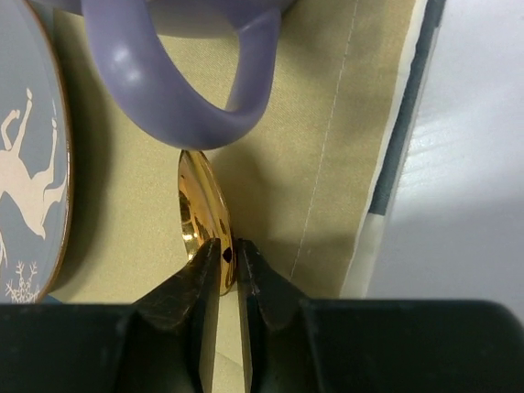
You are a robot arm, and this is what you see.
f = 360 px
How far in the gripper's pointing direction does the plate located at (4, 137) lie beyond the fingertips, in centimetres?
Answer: About 9.2 cm.
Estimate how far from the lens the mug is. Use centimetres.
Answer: About 5.8 cm.
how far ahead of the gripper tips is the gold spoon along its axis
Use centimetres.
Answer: About 0.6 cm.
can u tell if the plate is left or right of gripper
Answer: Left.
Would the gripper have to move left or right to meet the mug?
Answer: Left.
